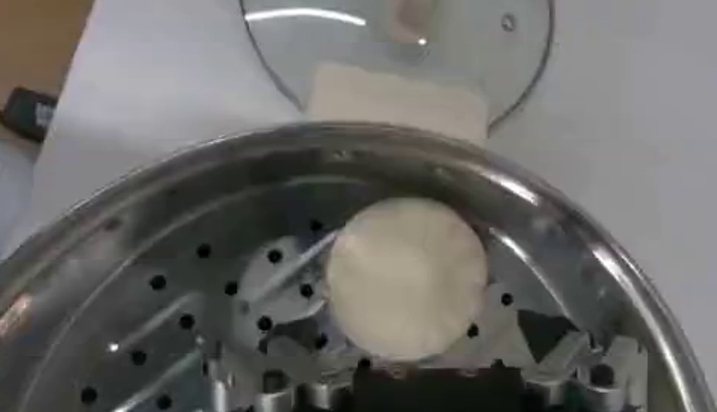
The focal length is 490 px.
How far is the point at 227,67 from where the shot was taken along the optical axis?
1.372 feet

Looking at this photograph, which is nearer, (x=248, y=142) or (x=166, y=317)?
(x=248, y=142)

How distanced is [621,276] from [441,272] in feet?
0.231

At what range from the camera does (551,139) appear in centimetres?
43.8

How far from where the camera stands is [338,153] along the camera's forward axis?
18.8cm

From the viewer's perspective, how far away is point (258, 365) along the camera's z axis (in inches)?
5.27

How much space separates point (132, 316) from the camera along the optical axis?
0.759 ft

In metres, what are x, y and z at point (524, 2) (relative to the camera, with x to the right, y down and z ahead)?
(0.156, -0.191, 0.449)

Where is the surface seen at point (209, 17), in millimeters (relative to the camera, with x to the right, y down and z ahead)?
(-125, -159, 424)

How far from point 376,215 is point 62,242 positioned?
117mm

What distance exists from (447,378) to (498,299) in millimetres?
131

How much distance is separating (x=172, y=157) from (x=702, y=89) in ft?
1.692

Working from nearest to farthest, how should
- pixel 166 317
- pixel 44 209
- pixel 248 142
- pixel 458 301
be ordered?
pixel 248 142
pixel 458 301
pixel 166 317
pixel 44 209

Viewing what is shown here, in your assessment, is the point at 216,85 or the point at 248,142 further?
the point at 216,85

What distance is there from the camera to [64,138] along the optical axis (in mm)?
394

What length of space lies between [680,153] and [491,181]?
1.233ft

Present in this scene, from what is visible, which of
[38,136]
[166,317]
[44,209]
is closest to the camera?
[166,317]

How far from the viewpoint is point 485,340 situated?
244 mm

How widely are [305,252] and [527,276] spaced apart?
0.111 m

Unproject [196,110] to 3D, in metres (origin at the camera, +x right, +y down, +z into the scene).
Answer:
(-0.130, -0.077, 0.409)

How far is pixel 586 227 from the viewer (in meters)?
0.183

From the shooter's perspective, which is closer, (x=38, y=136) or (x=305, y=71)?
(x=305, y=71)

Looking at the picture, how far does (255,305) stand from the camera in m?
0.238
